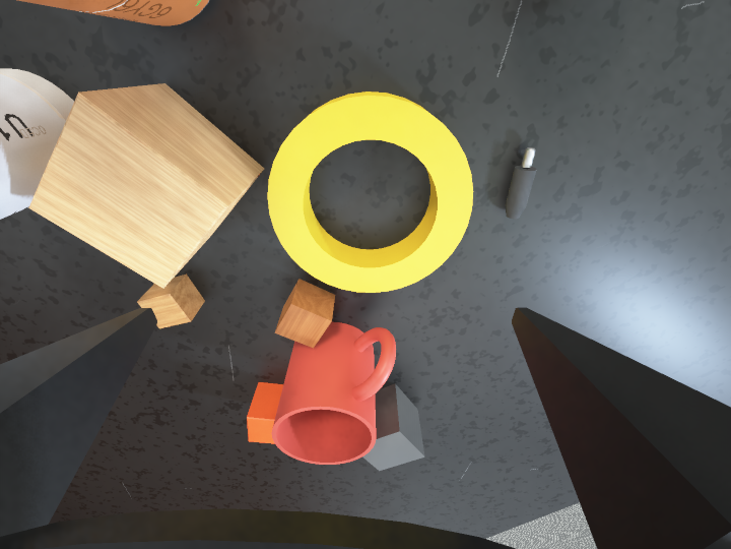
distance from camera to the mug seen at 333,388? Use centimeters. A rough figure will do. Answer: About 21cm
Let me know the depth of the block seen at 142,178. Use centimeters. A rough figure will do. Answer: About 13cm
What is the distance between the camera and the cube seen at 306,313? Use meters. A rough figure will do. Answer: About 0.22m
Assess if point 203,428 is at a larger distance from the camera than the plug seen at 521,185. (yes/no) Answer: Yes
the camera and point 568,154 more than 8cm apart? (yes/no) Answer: Yes
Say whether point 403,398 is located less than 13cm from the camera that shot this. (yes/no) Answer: No
